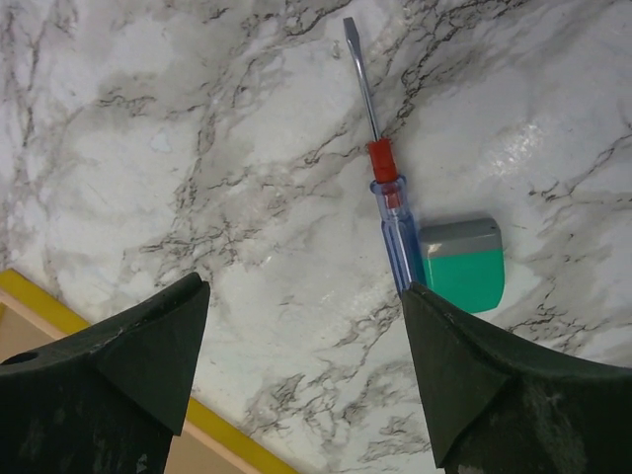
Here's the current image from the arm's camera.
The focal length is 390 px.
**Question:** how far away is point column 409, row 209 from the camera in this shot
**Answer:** 8.9 in.

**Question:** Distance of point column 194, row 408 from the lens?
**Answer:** 13.1 in.

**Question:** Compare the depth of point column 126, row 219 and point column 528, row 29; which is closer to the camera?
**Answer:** Point column 528, row 29.

